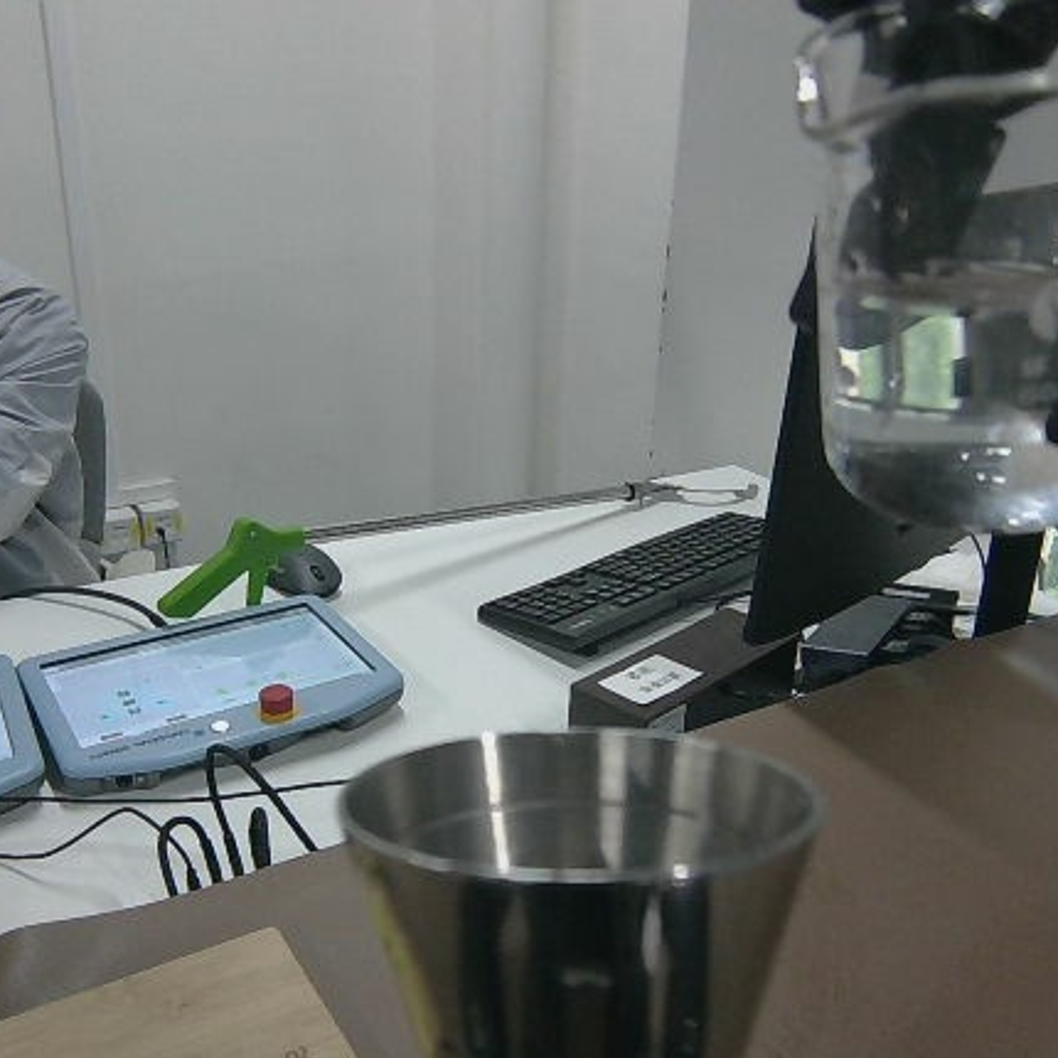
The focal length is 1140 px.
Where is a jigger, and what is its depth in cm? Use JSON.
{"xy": [584, 886], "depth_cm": 9.6}
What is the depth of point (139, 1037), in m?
0.53
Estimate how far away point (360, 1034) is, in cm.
54.9
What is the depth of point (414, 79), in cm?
256.7
